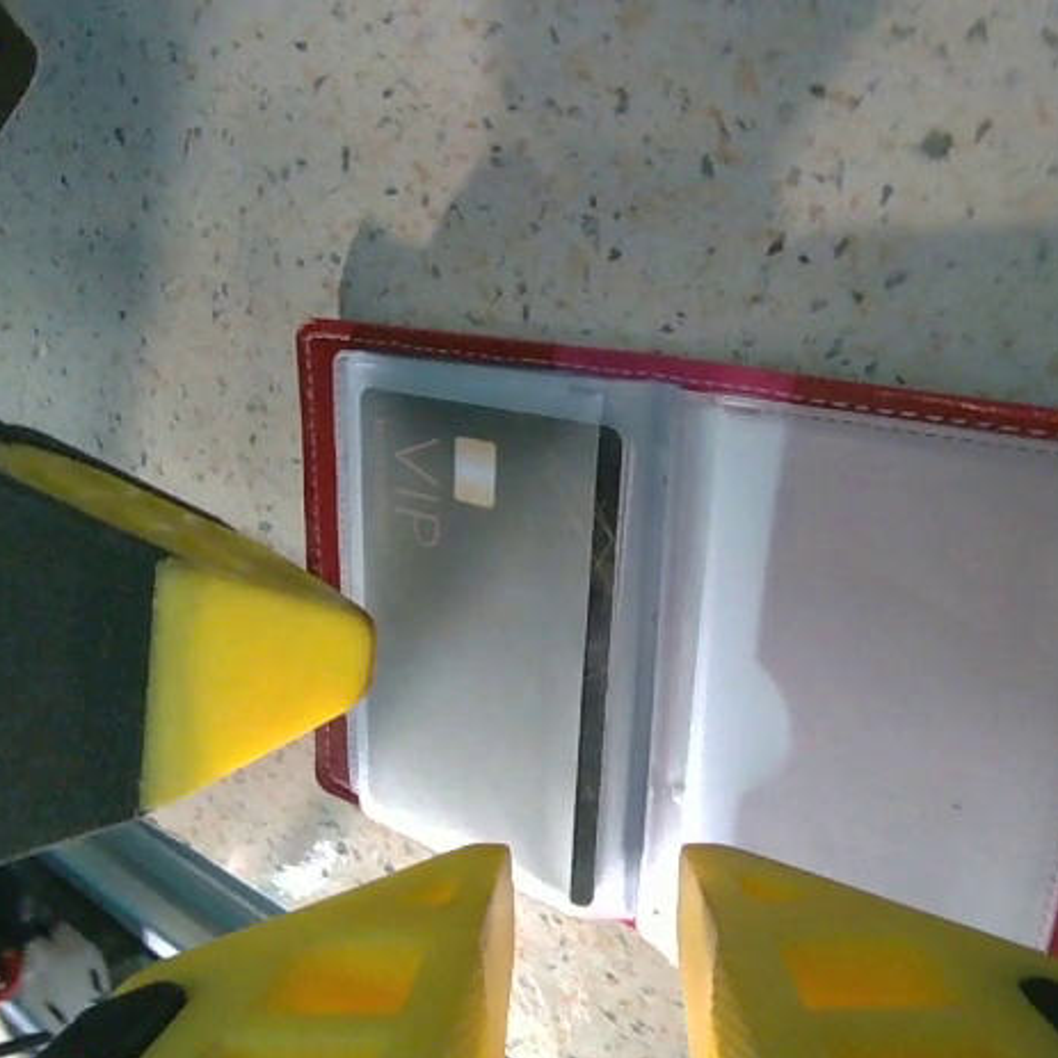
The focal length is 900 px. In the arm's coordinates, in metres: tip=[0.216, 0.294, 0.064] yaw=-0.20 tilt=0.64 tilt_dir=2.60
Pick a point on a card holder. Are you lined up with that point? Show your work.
Card holder: at (940, 645)
Going straight down, the gripper lands at: (775, 727)
Gap right in the image ≈ 0.021 m
Gap up in the image ≈ 0.017 m
Image right, in the arm's axes = (cos(yaw), sin(yaw)) = (cos(-0.20), sin(-0.20)) = (0.980, -0.199)
Image up, in the arm's axes = (-sin(yaw), cos(yaw)) = (0.199, 0.980)
Move = gap right × image right + gap up × image up = 0.021 × (0.980, -0.199) + 0.017 × (0.199, 0.980) = (0.024, 0.012) m
Goal = tip + move = (0.216, 0.294) + (0.024, 0.012) = (0.240, 0.306) m
Length of the move = √(0.024² + 0.012²) = 0.027 m
Lined up (within 0.02 m)? 0.027 ≥ 0.02, so no
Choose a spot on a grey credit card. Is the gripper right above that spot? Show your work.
Grey credit card: at (490, 503)
Going straight down, the gripper lands at: (775, 727)
Gap right in the image ≈ -0.049 m
Gap up in the image ≈ 0.028 m
Image right, in the arm's axes = (cos(yaw), sin(yaw)) = (cos(-0.20), sin(-0.20)) = (0.980, -0.199)
Image up, in the arm's axes = (-sin(yaw), cos(yaw)) = (0.199, 0.980)
Move = gap right × image right + gap up × image up = -0.049 × (0.980, -0.199) + 0.028 × (0.199, 0.980) = (-0.042, 0.037) m
Goal = tip + move = (0.216, 0.294) + (-0.042, 0.037) = (0.174, 0.331) m
Length of the move = √((-0.042)² + 0.037²) = 0.056 m
Lined up (within 0.02 m)? 0.056 ≥ 0.02, so no
